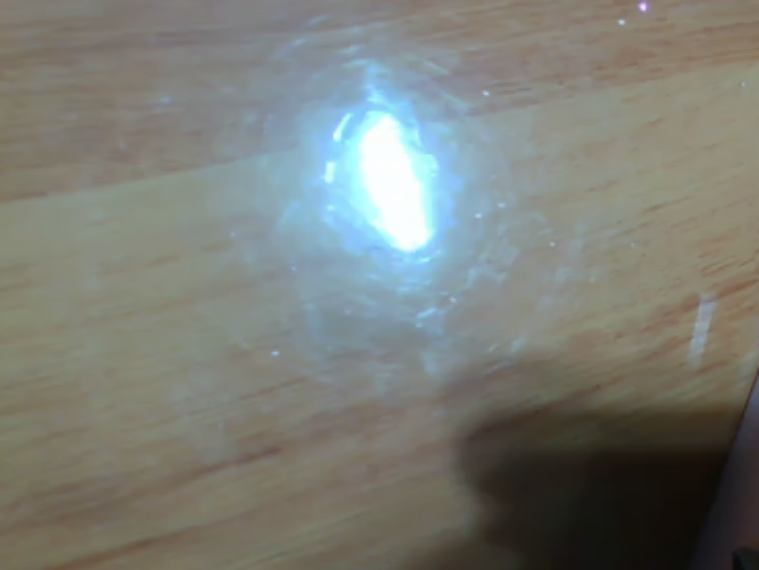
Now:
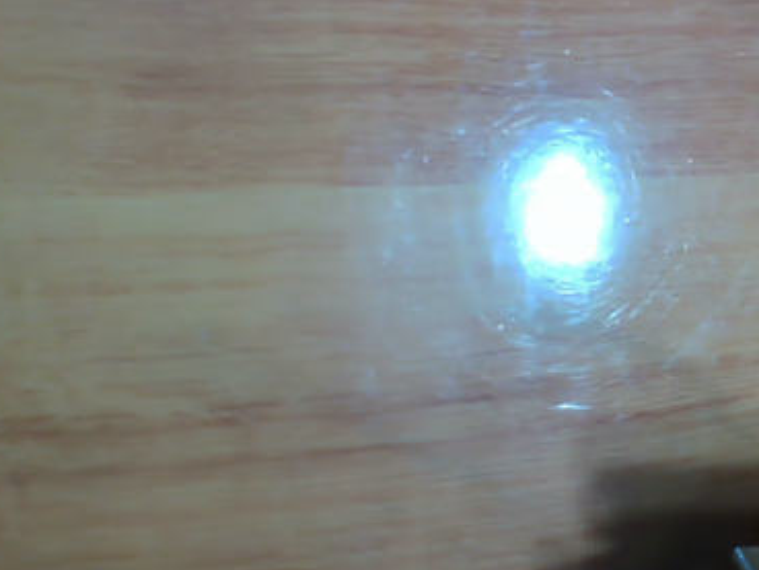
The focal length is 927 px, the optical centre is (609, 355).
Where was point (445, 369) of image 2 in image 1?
[209, 423]
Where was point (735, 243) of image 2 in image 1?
[563, 192]
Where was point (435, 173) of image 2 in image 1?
[138, 163]
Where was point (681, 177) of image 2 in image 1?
[478, 117]
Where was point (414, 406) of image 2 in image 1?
[176, 481]
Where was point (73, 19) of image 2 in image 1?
out of view
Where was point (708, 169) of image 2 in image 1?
[511, 102]
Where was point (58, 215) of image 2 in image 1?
out of view
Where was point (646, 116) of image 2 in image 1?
[417, 43]
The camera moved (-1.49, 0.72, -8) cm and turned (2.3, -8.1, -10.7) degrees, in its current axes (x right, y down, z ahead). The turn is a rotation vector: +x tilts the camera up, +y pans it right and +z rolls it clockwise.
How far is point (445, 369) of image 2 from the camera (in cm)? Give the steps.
In image 1: (209, 423)
Lens distortion: small
Without the rotation = (209, 423) rotated by (-2.3, 8.1, 10.7) degrees = (346, 396)
Disparity in x = 346 − 445 = -99 px
Pixels from centre = 346 − 609 = -263 px
Depth = (focal length × move right − pixels from centre × move ahead) ÷ disparity = (927 × (-1.49) − (-263) × (-8)) ÷ (-99) = (-1381.23 − 2104) ÷ (-99) = -3485.23 ÷ (-99) = 35.2 cm
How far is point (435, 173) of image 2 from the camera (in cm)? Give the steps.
In image 1: (138, 163)
Lens distortion: small
Without the rotation = (138, 163) rotated by (-2.3, 8.1, 10.7) degrees = (332, 144)
Disparity in x = 332 − 435 = -103 px
Pixels from centre = 332 − 609 = -277 px
Depth = (focal length × move right − pixels from centre × move ahead) ÷ disparity = (927 × (-1.49) − (-277) × (-8)) ÷ (-103) = (-1381.23 − 2216) ÷ (-103) = -3597.23 ÷ (-103) = 34.9 cm
